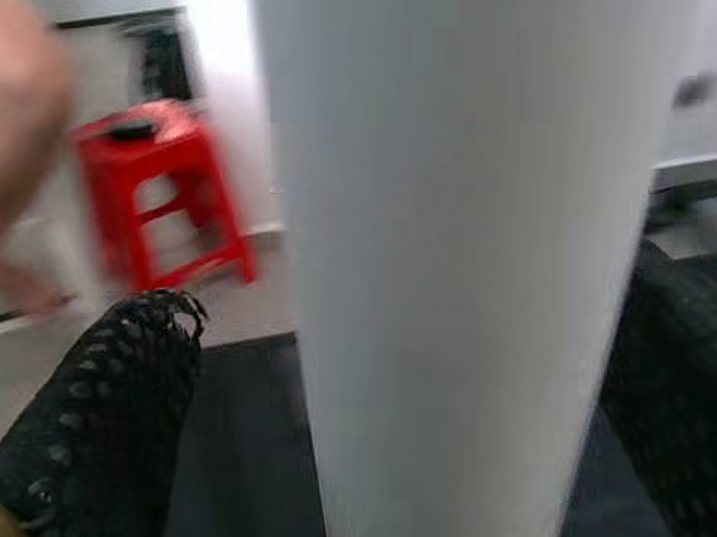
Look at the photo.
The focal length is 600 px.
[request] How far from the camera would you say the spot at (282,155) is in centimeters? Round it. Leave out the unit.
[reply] 7
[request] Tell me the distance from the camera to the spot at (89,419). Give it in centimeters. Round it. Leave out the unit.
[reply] 6
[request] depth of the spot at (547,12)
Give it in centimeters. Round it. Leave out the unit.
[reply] 5
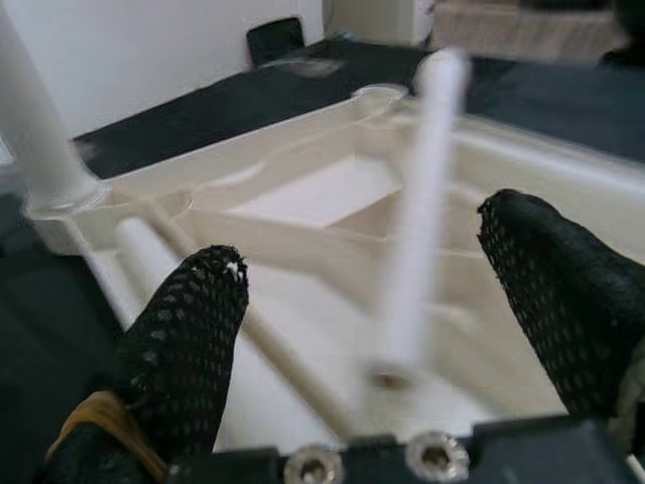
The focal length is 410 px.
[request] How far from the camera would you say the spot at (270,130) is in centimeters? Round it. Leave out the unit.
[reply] 34
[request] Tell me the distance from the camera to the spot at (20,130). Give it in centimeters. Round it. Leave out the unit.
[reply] 23
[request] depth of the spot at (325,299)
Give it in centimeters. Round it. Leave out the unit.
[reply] 21
